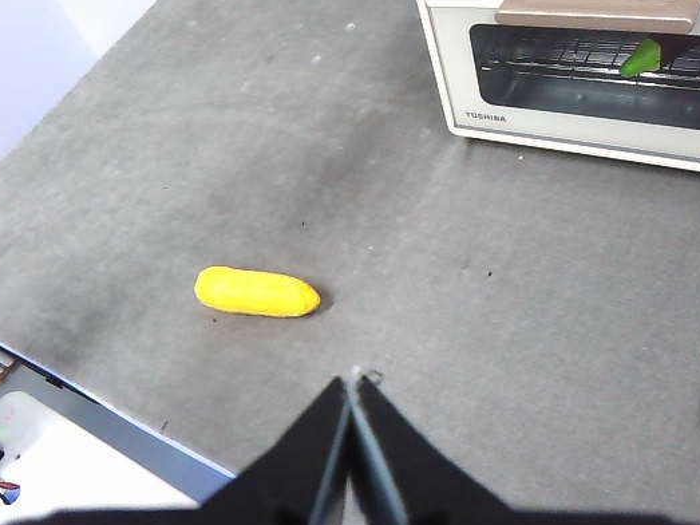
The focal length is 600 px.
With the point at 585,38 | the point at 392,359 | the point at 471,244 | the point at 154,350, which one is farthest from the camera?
the point at 154,350

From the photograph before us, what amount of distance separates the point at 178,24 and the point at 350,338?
2.181 ft

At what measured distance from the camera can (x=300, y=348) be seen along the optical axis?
21.80 inches

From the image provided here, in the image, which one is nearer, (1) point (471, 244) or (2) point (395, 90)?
(1) point (471, 244)

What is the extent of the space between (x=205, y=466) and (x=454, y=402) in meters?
0.224

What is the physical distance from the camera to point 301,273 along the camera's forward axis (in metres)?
0.603

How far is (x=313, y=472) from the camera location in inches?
3.46

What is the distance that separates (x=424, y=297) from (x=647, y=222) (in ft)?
0.654

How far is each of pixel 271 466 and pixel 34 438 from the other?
0.591 meters

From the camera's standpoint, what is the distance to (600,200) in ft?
1.792

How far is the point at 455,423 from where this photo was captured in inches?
18.50

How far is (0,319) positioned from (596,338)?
0.636 m

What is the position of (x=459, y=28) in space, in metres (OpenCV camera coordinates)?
(0.091, -0.194, 0.505)

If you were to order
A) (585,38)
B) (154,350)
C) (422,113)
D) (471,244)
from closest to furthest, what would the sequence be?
(585,38)
(471,244)
(154,350)
(422,113)

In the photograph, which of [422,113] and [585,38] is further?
[422,113]

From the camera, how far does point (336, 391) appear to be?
0.120 m

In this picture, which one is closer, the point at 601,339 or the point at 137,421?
the point at 601,339

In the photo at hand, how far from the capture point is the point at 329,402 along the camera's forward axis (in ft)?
0.372

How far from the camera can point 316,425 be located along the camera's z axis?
10.3 centimetres

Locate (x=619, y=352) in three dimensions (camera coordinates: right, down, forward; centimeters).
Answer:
(20.6, 7.0, 46.3)

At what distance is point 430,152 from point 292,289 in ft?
0.725

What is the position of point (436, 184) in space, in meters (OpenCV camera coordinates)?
(0.089, -0.080, 0.616)

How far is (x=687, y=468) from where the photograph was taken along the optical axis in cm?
40.6
